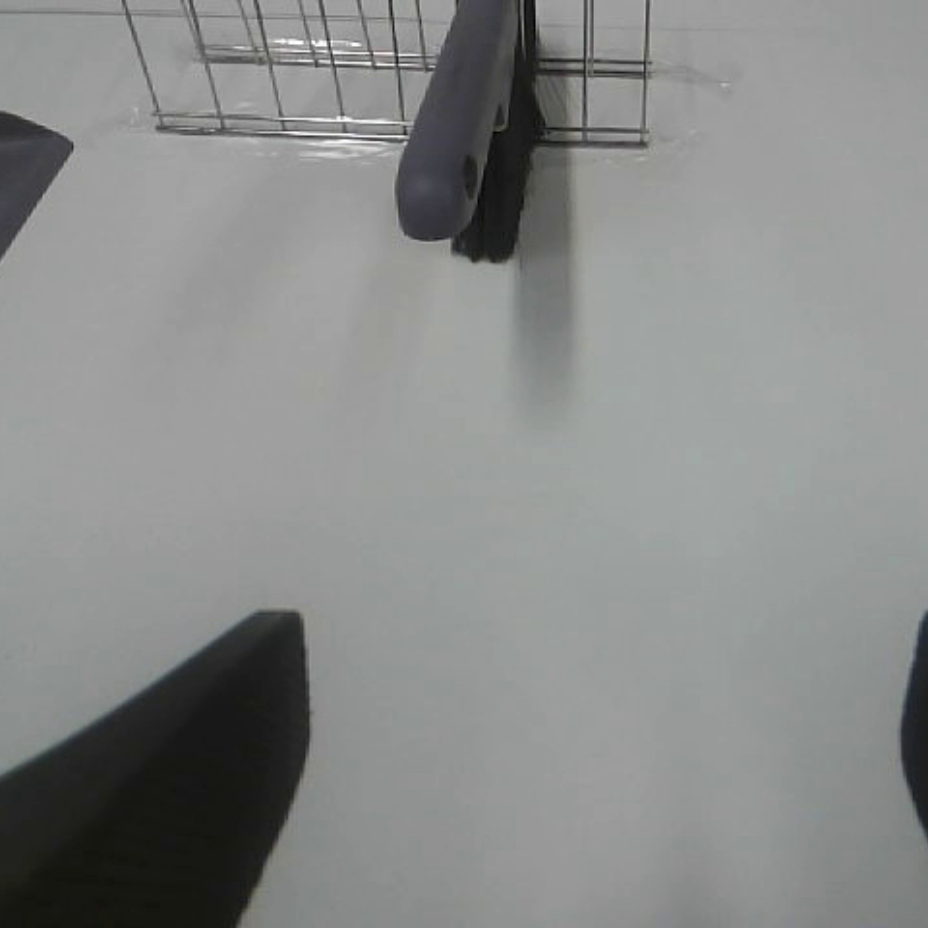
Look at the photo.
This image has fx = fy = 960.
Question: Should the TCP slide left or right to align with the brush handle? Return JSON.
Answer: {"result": "left"}

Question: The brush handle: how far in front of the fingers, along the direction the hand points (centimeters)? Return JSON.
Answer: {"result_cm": 32.0}

